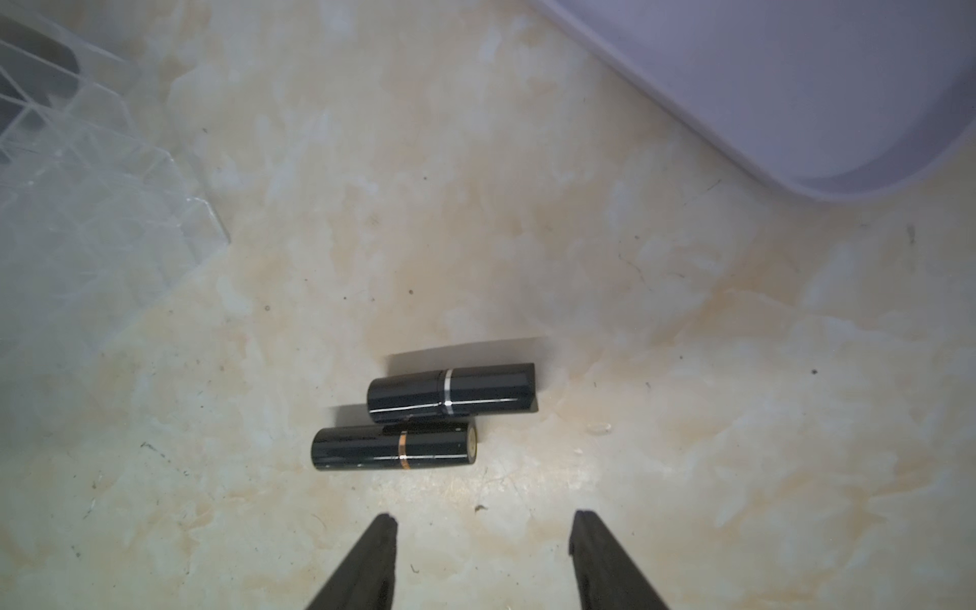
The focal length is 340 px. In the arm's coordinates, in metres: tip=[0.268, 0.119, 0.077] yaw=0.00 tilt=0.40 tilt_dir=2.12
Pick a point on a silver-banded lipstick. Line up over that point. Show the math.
Silver-banded lipstick: pixel (451, 393)
Going straight down, the gripper lands at: (515, 423)
Offset right in the image ≈ -0.025 m
Offset up in the image ≈ 0.018 m
Image right, in the arm's axes = (cos(yaw), sin(yaw)) = (cos(0.00), sin(0.00)) = (1.000, 0.000)
Image up, in the arm's axes = (-sin(yaw), cos(yaw)) = (0.000, 1.000)
Move = offset right * image right + offset up * image up = -0.025 * (1.000, 0.000) + 0.018 * (0.000, 1.000) = (-0.025, 0.018) m
Target = tip + move = (0.268, 0.119) + (-0.025, 0.018) = (0.243, 0.137) m
Length of the move = sqrt((-0.025)^2 + 0.018^2) = 0.031 m
Lined up before moving (within 0.02 m)? 0.031 >= 0.02, so no
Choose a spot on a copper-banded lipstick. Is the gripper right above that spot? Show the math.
Copper-banded lipstick: pixel (393, 448)
Going straight down, the gripper lands at: (515, 423)
Offset right in the image ≈ -0.052 m
Offset up in the image ≈ -0.008 m
Image right, in the arm's axes = (cos(yaw), sin(yaw)) = (cos(0.00), sin(0.00)) = (1.000, 0.000)
Image up, in the arm's axes = (-sin(yaw), cos(yaw)) = (0.000, 1.000)
Move = offset right * image right + offset up * image up = -0.052 * (1.000, 0.000) + (-0.008) * (0.000, 1.000) = (-0.052, -0.008) m
Target = tip + move = (0.268, 0.119) + (-0.052, -0.008) = (0.216, 0.111) m
Length of the move = sqrt((-0.052)^2 + (-0.008)^2) = 0.053 m
Lined up (within 0.02 m)? 0.053 >= 0.02, so no
